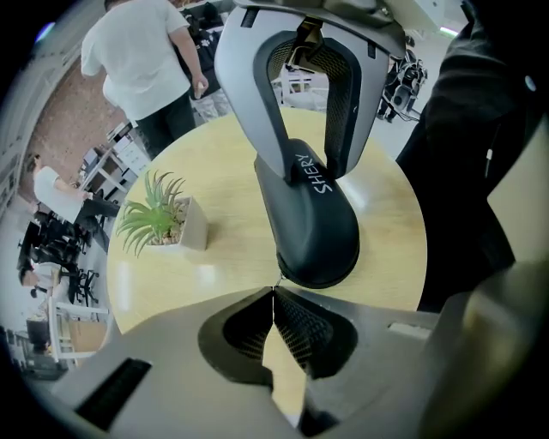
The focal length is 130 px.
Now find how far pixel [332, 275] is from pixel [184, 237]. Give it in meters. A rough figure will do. 0.12
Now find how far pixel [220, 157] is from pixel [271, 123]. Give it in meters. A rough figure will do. 0.19
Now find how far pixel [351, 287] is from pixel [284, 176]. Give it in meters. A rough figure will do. 0.12
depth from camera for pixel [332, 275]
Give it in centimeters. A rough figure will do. 8
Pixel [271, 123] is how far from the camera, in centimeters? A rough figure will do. 7
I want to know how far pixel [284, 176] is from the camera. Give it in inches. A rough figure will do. 4
